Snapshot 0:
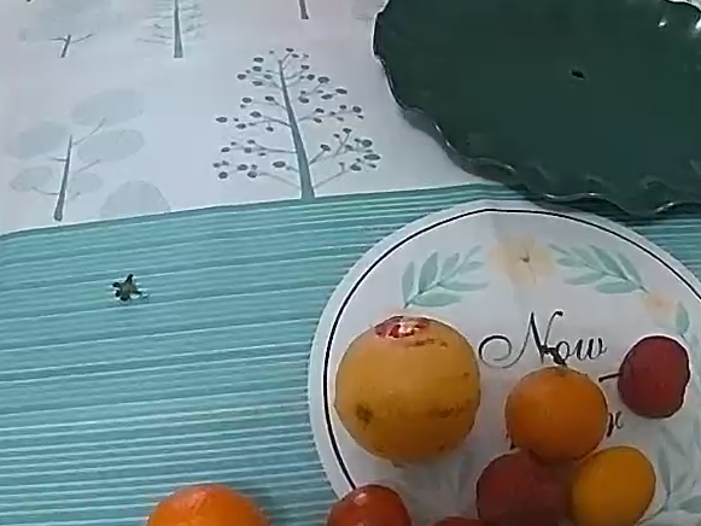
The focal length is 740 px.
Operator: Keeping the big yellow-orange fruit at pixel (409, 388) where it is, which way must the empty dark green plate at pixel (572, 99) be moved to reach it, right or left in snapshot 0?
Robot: left
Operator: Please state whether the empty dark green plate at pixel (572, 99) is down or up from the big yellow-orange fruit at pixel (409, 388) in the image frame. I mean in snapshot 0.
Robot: up
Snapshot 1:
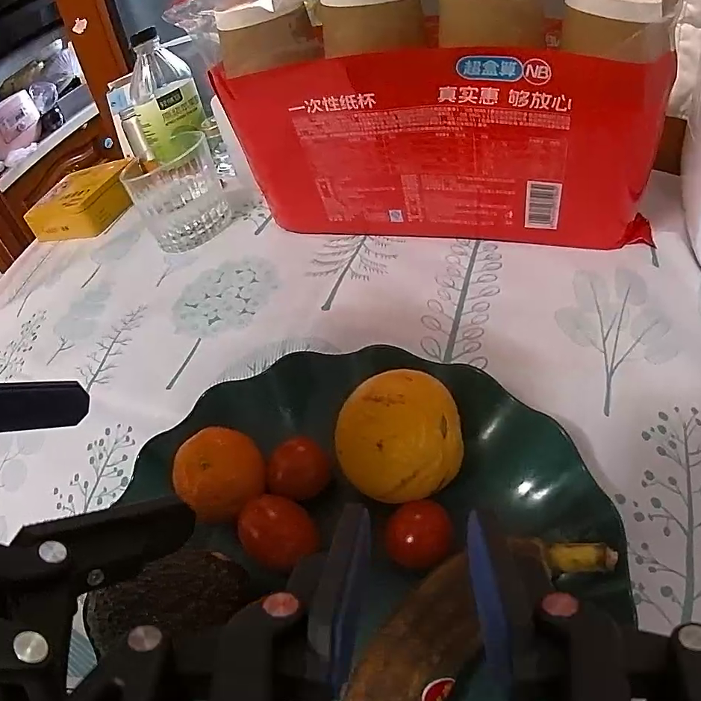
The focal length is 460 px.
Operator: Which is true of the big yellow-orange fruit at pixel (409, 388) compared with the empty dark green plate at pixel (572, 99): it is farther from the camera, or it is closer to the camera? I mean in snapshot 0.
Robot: closer
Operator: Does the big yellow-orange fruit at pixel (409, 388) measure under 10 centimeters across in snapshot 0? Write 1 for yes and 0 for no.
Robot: 1
